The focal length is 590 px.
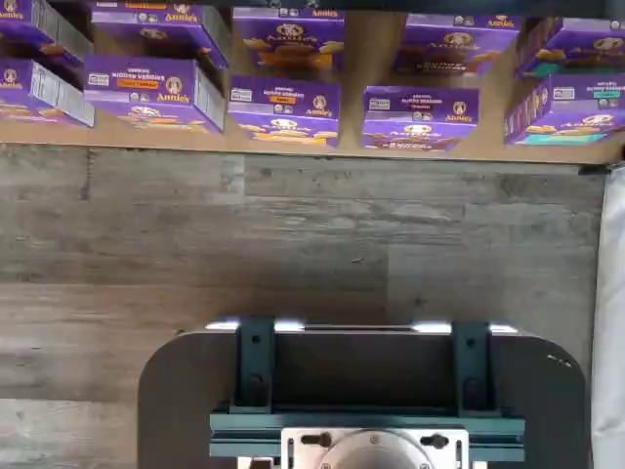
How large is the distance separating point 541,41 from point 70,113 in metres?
0.68

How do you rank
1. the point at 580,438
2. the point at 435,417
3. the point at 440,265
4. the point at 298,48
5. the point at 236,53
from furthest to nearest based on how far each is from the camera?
1. the point at 440,265
2. the point at 236,53
3. the point at 298,48
4. the point at 580,438
5. the point at 435,417

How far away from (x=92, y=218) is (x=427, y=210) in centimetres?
58.5

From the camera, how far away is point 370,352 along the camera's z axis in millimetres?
677

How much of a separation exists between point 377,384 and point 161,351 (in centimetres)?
25.3

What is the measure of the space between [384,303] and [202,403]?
42.3 centimetres

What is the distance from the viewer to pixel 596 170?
0.98m

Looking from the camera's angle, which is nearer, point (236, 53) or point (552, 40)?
point (552, 40)

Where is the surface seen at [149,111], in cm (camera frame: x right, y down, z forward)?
(-22.9, -17.8, 79.3)

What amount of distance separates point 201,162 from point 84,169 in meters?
0.21

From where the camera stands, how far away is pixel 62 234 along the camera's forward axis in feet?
3.41

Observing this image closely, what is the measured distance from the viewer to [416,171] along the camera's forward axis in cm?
101.5

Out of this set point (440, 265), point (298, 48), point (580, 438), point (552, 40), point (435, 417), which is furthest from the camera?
point (440, 265)

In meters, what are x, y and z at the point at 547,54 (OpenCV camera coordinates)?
(0.313, -0.264, 0.820)

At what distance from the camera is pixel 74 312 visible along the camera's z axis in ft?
3.41

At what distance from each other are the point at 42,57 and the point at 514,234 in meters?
0.80

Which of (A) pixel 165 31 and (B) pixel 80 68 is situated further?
(B) pixel 80 68

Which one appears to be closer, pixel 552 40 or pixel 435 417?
pixel 435 417

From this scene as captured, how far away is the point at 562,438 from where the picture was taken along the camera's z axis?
26.26 inches

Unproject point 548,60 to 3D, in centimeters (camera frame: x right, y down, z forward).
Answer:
(32.3, -26.2, 84.2)

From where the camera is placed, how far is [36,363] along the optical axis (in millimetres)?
1041

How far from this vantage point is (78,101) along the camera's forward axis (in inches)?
34.80

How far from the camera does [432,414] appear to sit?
0.61 metres
